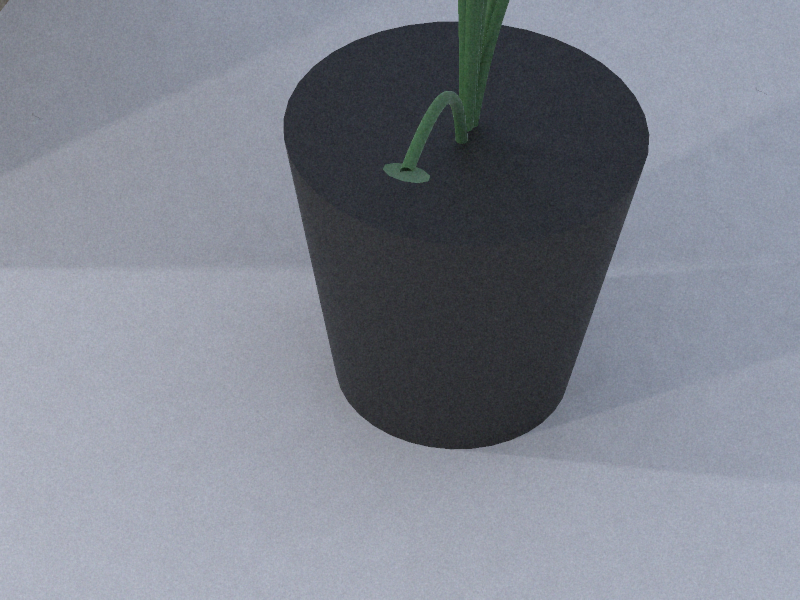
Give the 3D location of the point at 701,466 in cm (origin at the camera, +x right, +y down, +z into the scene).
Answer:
(10.7, 5.9, 80.6)

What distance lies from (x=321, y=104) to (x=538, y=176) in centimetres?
8.1

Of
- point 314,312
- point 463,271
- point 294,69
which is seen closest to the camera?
point 463,271

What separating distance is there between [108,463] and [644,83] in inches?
12.25

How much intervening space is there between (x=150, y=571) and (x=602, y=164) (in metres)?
0.204

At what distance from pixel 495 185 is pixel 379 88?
0.064m

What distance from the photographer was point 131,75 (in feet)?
3.179

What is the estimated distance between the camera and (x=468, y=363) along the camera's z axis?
0.769 m

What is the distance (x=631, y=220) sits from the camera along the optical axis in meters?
0.906

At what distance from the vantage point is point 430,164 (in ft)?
2.463

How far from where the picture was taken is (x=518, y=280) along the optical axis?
0.738 metres

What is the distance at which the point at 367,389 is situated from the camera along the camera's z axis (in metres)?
0.801

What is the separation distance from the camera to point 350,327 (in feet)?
2.560

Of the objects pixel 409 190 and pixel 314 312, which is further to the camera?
pixel 314 312

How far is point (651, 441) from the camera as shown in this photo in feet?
2.671

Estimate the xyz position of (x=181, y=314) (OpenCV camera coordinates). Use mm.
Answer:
(-83, 5, 858)

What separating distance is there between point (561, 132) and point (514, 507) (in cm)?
13.2

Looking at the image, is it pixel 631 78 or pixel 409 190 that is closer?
pixel 409 190

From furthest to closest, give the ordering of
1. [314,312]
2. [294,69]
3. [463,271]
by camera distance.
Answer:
[294,69] > [314,312] > [463,271]

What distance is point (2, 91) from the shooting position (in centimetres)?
95.8

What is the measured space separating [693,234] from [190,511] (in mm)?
244

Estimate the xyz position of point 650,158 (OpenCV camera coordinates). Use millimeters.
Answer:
(103, -58, 936)
